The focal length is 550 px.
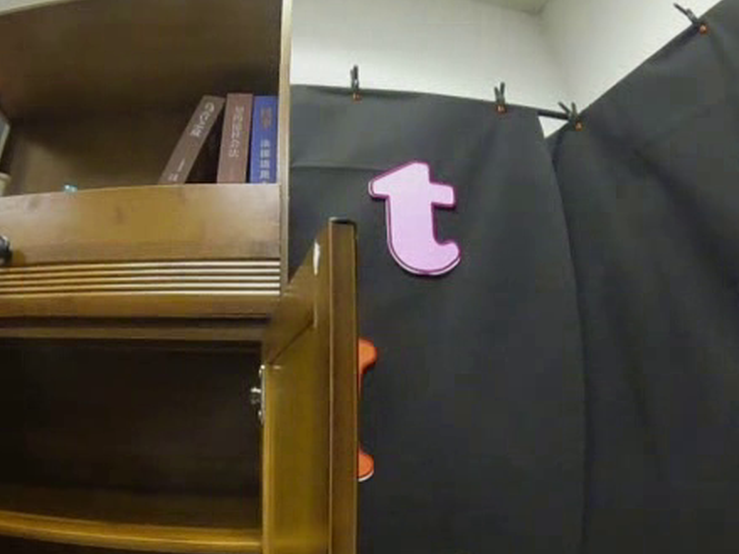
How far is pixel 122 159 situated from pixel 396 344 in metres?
0.700

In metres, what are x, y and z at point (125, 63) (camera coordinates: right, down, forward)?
(-0.432, -0.471, 0.862)

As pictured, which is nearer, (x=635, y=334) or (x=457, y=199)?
(x=635, y=334)

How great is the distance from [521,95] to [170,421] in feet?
4.705

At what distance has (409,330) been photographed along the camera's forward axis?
43.88 inches

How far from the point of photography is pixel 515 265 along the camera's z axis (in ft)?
4.000

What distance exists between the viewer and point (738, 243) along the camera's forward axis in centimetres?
82.3

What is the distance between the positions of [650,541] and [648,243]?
70.2 centimetres

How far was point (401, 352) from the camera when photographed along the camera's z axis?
43.04 inches

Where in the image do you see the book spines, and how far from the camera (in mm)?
(234, 140), 817 mm

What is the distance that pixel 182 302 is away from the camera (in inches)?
19.33

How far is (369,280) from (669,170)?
0.728m

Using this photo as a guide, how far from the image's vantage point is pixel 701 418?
0.834 m

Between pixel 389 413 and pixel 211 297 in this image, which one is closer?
pixel 211 297

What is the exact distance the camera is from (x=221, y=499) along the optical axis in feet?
2.285

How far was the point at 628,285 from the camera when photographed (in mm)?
1116

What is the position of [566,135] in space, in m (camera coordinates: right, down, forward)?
(0.564, -0.465, 1.421)

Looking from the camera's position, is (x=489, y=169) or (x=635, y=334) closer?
(x=635, y=334)

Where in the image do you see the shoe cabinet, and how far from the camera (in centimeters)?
(58, 401), 77.4 centimeters
